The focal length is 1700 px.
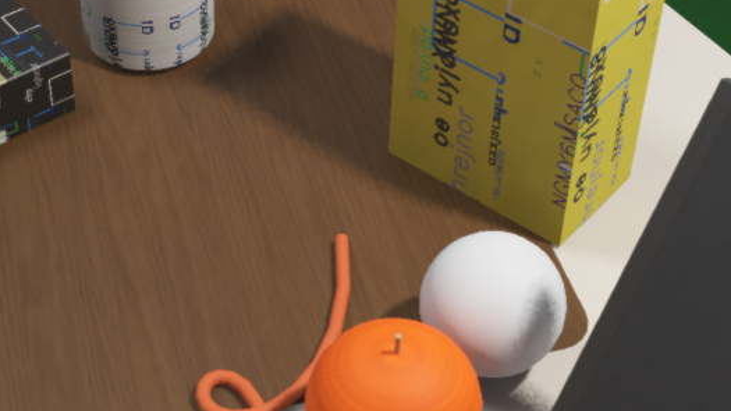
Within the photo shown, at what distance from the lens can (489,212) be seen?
82.3cm

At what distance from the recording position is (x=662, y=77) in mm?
901

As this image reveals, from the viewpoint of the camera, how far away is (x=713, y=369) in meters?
0.623

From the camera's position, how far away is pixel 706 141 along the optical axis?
0.623 meters

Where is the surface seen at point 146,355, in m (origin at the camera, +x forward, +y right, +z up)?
(0.751, -0.097, -0.067)

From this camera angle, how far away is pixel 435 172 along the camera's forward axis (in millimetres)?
835

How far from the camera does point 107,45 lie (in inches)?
34.46

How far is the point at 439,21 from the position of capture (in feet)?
2.537

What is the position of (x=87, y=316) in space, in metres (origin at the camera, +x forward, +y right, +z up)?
(0.766, -0.126, -0.050)

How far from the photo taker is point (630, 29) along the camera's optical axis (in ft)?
2.454
